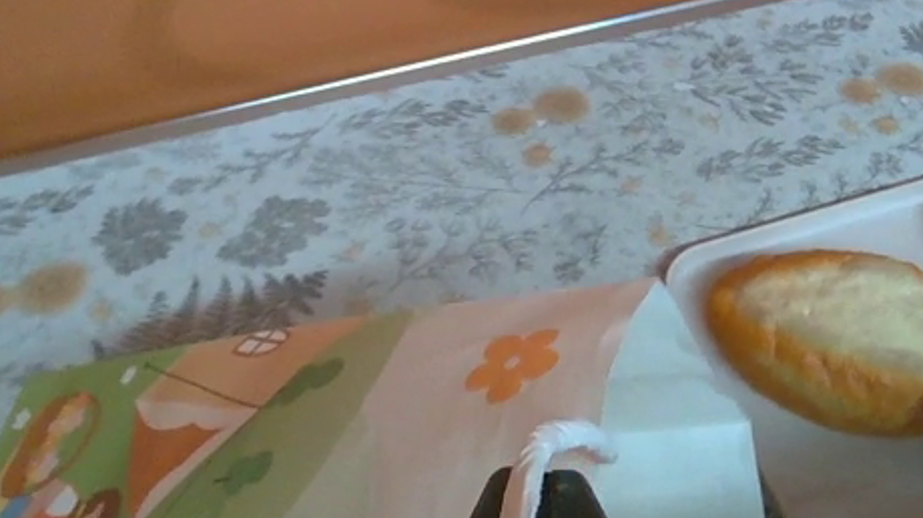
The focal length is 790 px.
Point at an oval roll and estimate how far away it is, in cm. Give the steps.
Position in the image: (855, 340)
Opposite edges: (847, 432), (857, 251)
Size in pixels = √((857 − 847)² + (432 − 251)²) = 181 px
Actual size ≈ 9.2 cm
Distance = focal length × actual size ÷ size in pixels = 790 × 9.2 ÷ 181 = 40.2 cm
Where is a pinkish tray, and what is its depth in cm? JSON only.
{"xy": [881, 500], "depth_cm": 38.5}
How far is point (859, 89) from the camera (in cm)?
57.9
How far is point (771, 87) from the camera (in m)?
0.58
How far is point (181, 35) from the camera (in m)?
0.55
